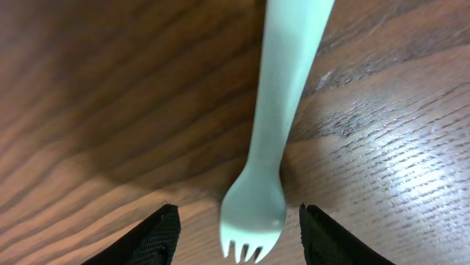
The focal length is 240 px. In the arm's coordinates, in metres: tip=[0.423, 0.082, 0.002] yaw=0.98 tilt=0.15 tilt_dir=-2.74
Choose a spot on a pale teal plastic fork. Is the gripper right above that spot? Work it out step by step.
Pale teal plastic fork: pixel (253, 203)
Going straight down, the gripper lands at: (234, 215)
Gap right in the image ≈ 0.007 m
Gap up in the image ≈ 0.006 m
Image right, in the arm's axes = (cos(yaw), sin(yaw)) = (cos(0.98), sin(0.98)) = (0.557, 0.830)
Image up, in the arm's axes = (-sin(yaw), cos(yaw)) = (-0.830, 0.557)
Move = gap right × image right + gap up × image up = 0.007 × (0.557, 0.830) + 0.006 × (-0.830, 0.557) = (-0.001, 0.009) m
Target = tip + move = (0.423, 0.082) + (-0.001, 0.009) = (0.422, 0.091) m
Length of the move = √((-0.001)² + 0.009²) = 0.009 m
Lined up (within 0.02 m)? 0.009 < 0.02, so yes
